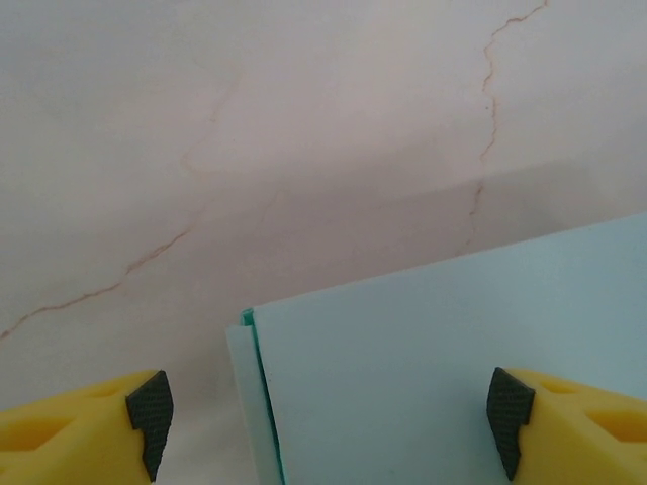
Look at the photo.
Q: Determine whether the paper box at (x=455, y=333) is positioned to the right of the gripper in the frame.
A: yes
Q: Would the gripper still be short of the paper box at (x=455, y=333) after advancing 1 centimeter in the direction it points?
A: yes
